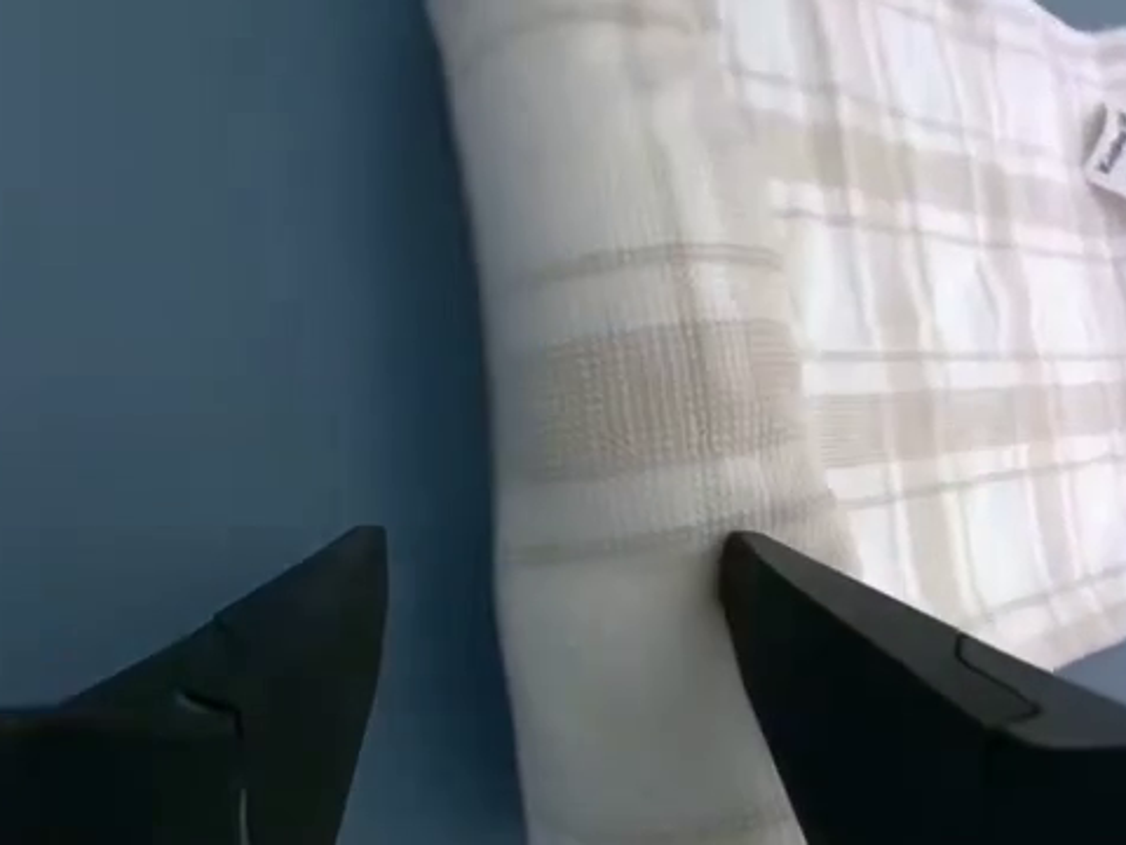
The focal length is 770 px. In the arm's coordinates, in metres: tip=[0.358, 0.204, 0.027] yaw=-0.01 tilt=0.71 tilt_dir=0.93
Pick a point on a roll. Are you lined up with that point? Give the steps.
Roll: at (646, 400)
Where the gripper would land if it went straight down: (547, 556)
Offset right in the picture ≈ 0.010 m
Offset up in the picture ≈ 0.023 m
Picture right, in the arm's axes = (cos(yaw), sin(yaw)) = (cos(-0.01), sin(-0.01)) = (1.000, -0.010)
Picture up, in the arm's axes = (-sin(yaw), cos(yaw)) = (0.010, 1.000)
Move = offset right × picture right + offset up × picture up = 0.010 × (1.000, -0.010) + 0.023 × (0.010, 1.000) = (0.010, 0.023) m
Goal = tip + move = (0.358, 0.204) + (0.010, 0.023) = (0.368, 0.227) m
Distance to move = √(0.010² + 0.023²) = 0.025 m
Lined up (within 0.02 m)? 0.025 ≥ 0.02, so no
